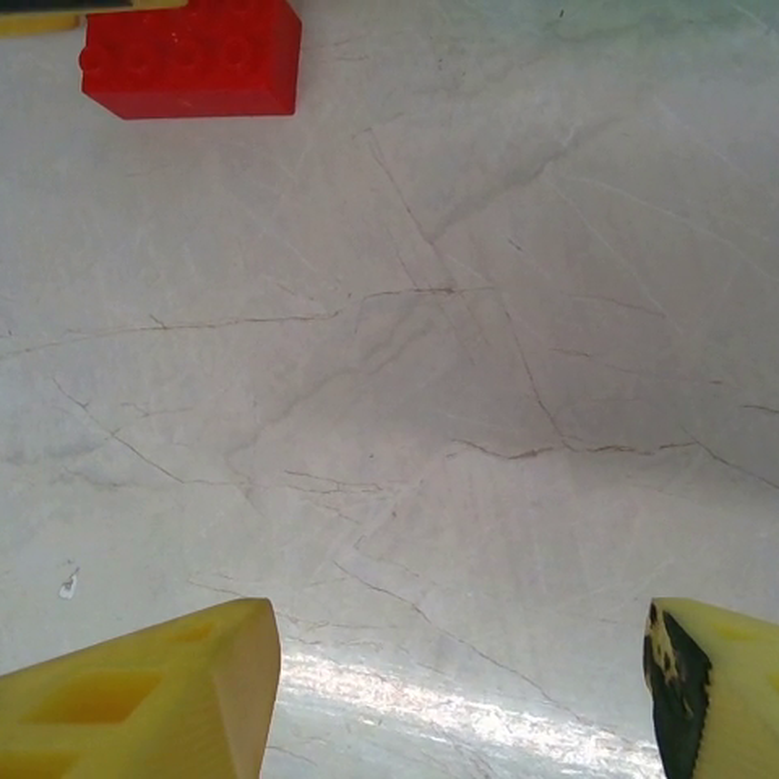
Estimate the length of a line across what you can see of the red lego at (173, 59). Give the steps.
True size ≈ 6.8 cm
Edge pixels: (80, 59), (297, 59)
Apparent size = 297 − 80 = 217 px
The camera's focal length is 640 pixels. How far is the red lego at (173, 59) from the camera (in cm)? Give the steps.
Depth = focal length × true size / apparent size = 640 × 6.8 / 217 = 20.1 cm
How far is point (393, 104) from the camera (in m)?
0.198
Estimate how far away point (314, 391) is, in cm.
19.8
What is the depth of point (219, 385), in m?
0.204
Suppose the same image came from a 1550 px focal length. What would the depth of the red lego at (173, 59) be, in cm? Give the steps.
Depth = focal length × true size / apparent size = 1550 × 6.8 / 217 = 48.6 cm
